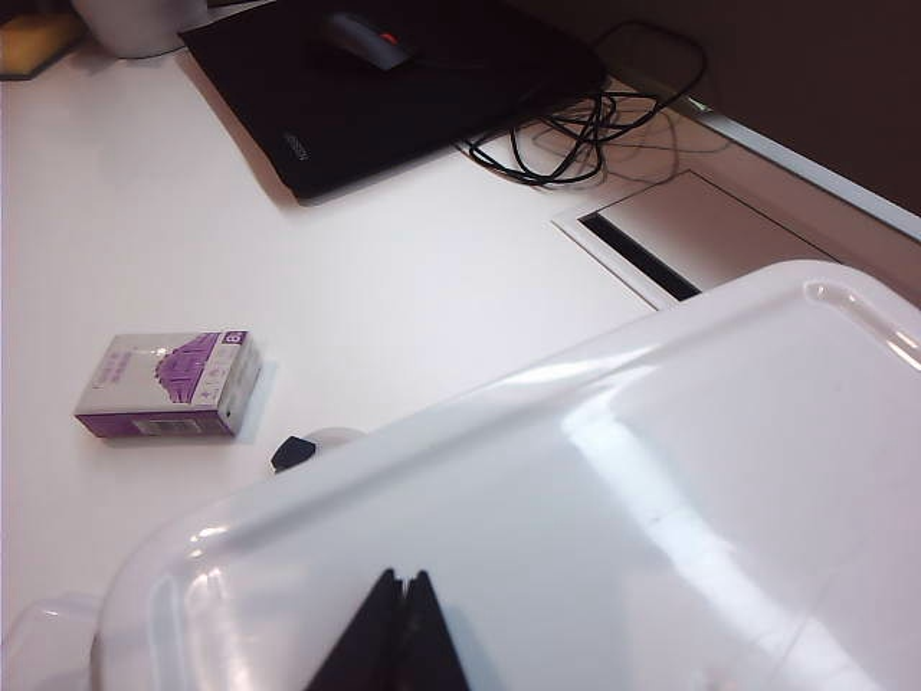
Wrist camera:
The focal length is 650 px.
The real-world width of the white-and-purple box is close to 0.055 metres.
